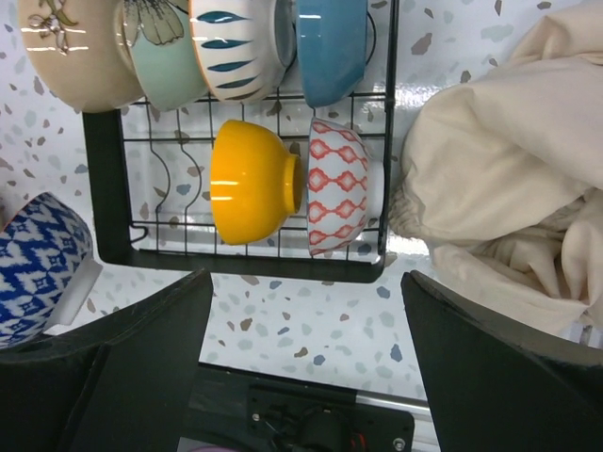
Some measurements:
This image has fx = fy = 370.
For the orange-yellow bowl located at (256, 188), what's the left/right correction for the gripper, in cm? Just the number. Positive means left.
+3.9
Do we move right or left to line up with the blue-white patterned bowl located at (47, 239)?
left
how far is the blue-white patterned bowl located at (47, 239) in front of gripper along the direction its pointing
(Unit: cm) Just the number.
6.6
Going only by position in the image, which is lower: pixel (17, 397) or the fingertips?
pixel (17, 397)
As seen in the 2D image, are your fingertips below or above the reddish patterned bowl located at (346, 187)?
below
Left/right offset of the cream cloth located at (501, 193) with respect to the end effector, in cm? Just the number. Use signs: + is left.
-15.1
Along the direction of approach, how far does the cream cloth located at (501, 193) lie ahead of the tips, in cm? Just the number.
12.4
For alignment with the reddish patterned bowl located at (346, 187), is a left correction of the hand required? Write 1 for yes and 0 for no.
0
